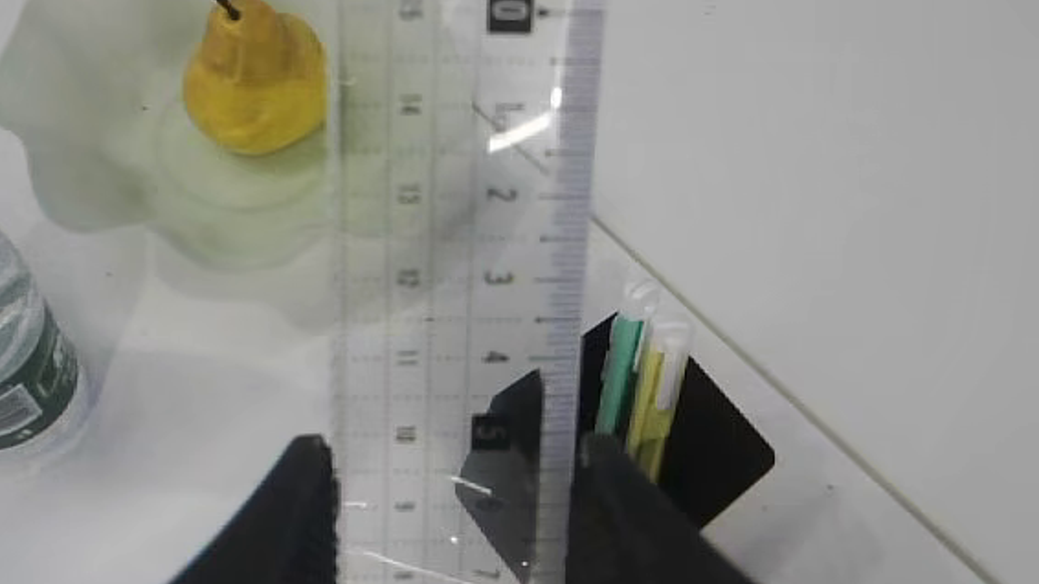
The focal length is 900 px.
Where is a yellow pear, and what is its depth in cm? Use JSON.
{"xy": [254, 81], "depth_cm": 42.3}
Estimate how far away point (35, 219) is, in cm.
44.2
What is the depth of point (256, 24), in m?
0.407
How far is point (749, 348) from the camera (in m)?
0.449
